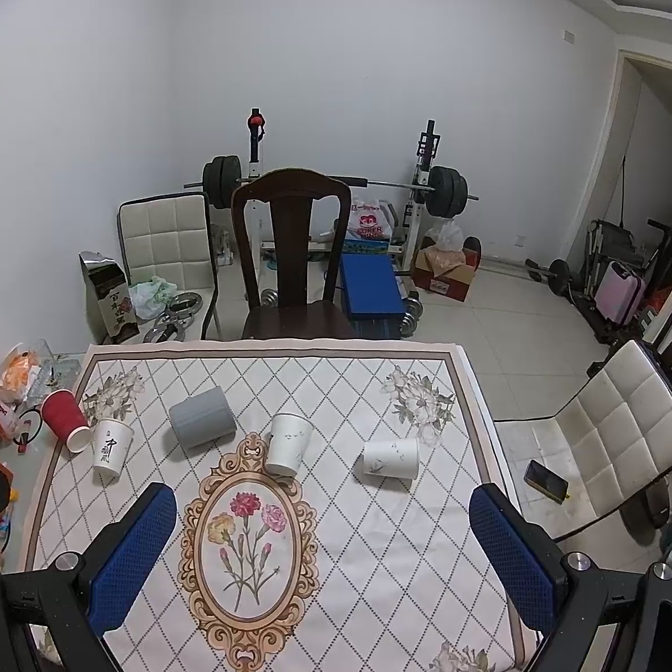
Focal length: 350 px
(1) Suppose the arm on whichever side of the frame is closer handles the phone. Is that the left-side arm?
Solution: no
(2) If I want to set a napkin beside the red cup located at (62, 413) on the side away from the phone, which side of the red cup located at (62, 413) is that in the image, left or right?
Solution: left
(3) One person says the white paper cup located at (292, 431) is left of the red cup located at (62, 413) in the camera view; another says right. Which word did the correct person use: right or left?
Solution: right
